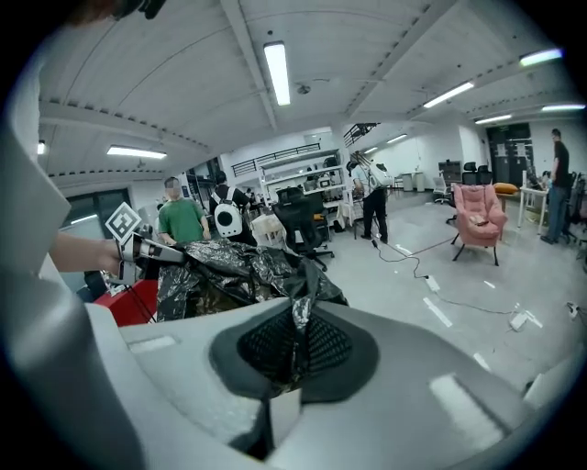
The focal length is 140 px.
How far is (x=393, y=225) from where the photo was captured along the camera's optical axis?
2.678m

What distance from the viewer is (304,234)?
168.8 cm

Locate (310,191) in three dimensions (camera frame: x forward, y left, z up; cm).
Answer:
(297.9, -29.8, 88.4)

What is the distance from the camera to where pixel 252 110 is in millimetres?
2125

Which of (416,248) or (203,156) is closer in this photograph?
(416,248)

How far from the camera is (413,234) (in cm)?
206.6

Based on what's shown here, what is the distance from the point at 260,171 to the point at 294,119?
1.624m

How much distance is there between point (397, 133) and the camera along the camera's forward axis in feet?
12.928

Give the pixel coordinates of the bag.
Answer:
[243,271]

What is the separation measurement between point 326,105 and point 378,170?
7.046 feet

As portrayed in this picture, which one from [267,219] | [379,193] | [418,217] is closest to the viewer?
[379,193]

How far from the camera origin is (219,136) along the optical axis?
269.7cm

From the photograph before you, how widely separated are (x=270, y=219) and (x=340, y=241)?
54.09 inches

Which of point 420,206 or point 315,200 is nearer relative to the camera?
point 315,200

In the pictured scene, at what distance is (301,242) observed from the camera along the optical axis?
5.634 feet

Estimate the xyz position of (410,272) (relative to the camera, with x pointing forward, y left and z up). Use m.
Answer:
(1.312, -1.315, -0.472)

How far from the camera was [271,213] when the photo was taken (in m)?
2.727

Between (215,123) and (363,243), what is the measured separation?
367.7 centimetres
